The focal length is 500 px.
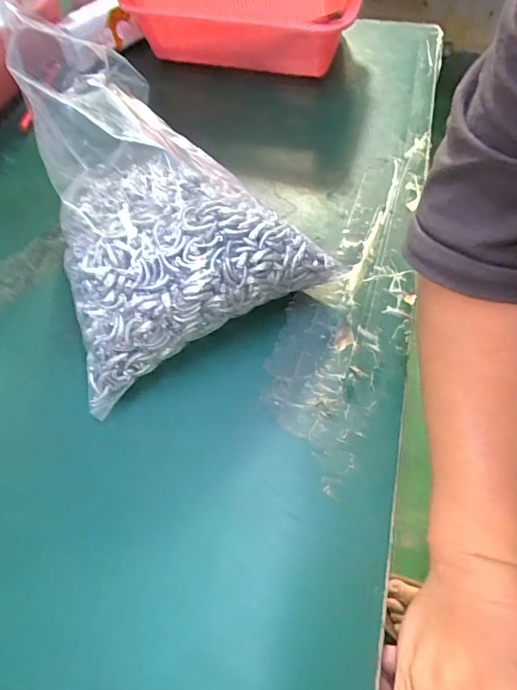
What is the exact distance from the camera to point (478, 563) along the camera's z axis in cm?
26.4

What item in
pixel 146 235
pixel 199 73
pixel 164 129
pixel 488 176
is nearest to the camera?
pixel 488 176

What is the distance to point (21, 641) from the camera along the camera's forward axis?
0.884ft

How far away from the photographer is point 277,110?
0.539m

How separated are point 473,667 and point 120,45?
670 millimetres

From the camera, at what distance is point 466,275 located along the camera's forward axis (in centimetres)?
25.9

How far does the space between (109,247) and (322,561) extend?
23.0cm

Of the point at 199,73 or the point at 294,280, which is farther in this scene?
the point at 199,73

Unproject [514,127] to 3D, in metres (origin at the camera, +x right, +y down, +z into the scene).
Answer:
(0.111, -0.094, 0.216)

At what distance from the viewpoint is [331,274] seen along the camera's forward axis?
0.372 metres

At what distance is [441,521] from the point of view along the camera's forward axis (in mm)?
281

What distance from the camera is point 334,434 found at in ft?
1.084

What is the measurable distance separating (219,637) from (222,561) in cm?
3.8

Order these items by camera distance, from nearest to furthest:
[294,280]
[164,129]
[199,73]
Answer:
[294,280] → [164,129] → [199,73]

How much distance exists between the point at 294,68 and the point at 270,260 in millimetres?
337

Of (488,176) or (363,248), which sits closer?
(488,176)

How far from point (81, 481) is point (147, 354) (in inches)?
3.57

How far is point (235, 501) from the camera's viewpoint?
1.012 ft

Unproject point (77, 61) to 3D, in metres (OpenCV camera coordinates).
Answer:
(-0.127, -0.198, 0.347)

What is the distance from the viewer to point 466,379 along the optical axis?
0.271m

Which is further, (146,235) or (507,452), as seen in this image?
(146,235)

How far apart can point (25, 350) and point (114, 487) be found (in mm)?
136

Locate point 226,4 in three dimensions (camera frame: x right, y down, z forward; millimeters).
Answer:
(-34, -356, 517)
